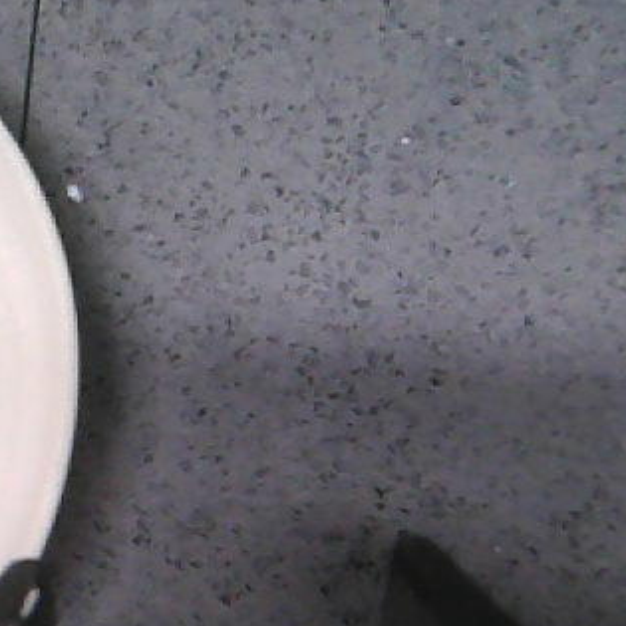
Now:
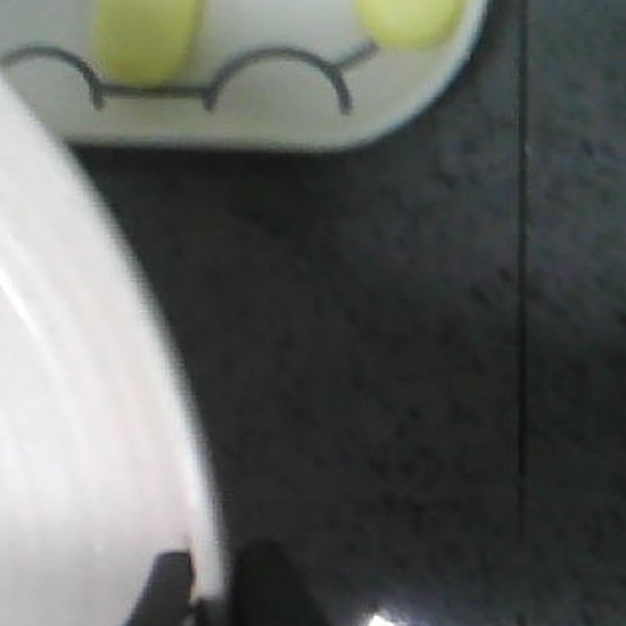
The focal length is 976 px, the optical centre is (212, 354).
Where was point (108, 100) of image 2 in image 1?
out of view
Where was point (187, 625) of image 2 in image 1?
on the gripper
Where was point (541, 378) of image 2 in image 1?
[52, 6]
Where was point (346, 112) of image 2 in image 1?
out of view
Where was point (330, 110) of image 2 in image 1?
out of view
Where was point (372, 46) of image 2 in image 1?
out of view
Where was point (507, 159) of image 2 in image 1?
out of view
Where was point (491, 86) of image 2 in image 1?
out of view
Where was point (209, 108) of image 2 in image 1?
out of view
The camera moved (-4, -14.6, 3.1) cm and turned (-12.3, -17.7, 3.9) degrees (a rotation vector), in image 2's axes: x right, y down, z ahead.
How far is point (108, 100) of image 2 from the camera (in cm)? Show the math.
In image 1: out of view, so can't triangulate
Depth by eye ≈ 21.8 cm
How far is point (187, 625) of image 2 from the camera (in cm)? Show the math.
In image 1: it moves with the camera, so can't triangulate
Depth by eye ≈ 9.4 cm
